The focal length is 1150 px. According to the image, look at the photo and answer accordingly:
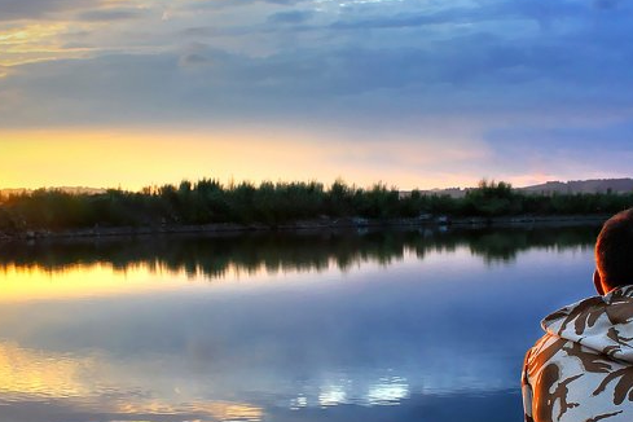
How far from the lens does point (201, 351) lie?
390 inches

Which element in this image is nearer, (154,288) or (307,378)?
(307,378)

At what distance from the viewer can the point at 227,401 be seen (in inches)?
298

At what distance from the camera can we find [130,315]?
12.8 meters

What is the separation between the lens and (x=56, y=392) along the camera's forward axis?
8.18 meters

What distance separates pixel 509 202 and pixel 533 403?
38448 millimetres

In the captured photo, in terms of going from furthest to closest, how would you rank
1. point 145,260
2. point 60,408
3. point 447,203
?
1. point 447,203
2. point 145,260
3. point 60,408

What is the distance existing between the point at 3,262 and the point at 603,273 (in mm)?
20791

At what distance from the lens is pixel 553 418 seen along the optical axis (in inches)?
100

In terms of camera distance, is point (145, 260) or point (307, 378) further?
point (145, 260)

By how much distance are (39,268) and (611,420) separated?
18.7m

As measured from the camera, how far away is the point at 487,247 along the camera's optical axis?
2423 cm

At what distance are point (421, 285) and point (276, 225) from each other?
65.2ft

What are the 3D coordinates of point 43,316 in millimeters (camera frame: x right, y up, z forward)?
(-2996, -1171, 12849)

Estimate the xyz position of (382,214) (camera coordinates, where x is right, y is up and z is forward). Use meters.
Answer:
(2.19, -0.12, 37.86)

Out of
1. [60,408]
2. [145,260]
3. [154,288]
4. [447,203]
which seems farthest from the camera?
[447,203]

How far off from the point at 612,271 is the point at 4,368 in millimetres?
7551

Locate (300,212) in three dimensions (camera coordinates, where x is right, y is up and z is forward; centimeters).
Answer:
(-46, -8, 3600)

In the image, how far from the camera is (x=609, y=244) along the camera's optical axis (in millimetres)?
2643

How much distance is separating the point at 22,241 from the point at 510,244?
41.7ft

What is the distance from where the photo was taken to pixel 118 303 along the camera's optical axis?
1405 centimetres

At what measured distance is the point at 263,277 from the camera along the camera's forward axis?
17371 millimetres
